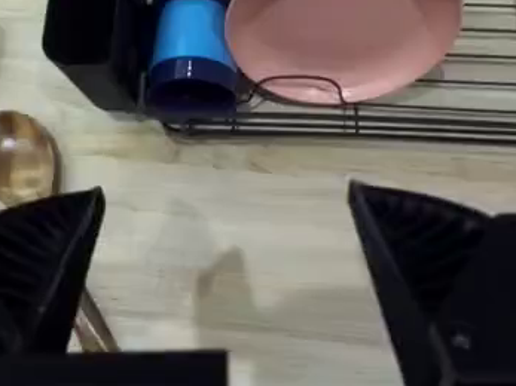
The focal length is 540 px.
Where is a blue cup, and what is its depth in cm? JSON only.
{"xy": [191, 74], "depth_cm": 42.3}
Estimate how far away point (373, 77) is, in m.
0.479
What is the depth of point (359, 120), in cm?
50.6
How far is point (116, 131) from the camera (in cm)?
51.4
